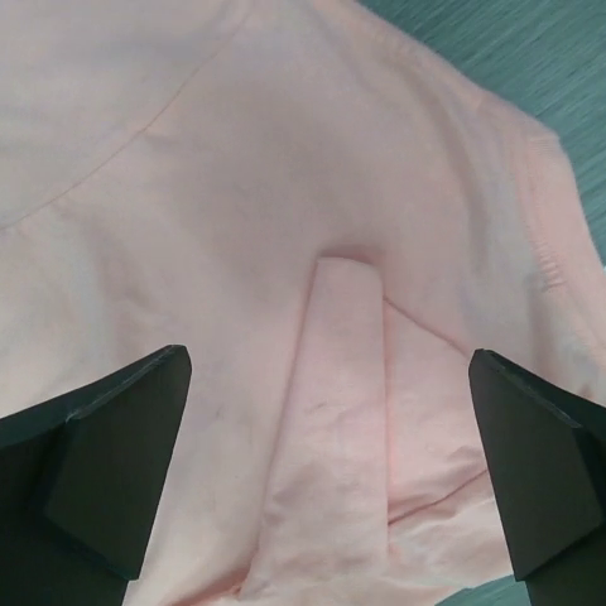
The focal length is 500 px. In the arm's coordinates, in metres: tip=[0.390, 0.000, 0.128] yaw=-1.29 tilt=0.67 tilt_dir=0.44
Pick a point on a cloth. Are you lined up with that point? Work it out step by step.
Cloth: at (261, 183)
Going straight down, the gripper lands at: (356, 291)
Offset right in the picture ≈ -0.048 m
Offset up in the picture ≈ 0.054 m
Picture right, in the arm's axes = (cos(yaw), sin(yaw)) = (cos(-1.29), sin(-1.29)) = (0.277, -0.961)
Picture up, in the arm's axes = (-sin(yaw), cos(yaw)) = (0.961, 0.277)
Move = offset right × picture right + offset up × picture up = -0.048 × (0.277, -0.961) + 0.054 × (0.961, 0.277) = (0.039, 0.061) m
Target = tip + move = (0.390, 0.000) + (0.039, 0.061) = (0.429, 0.061) m
Length of the move = √(0.039² + 0.061²) = 0.072 m
Lined up (within 0.02 m)? 0.072 ≥ 0.02, so no
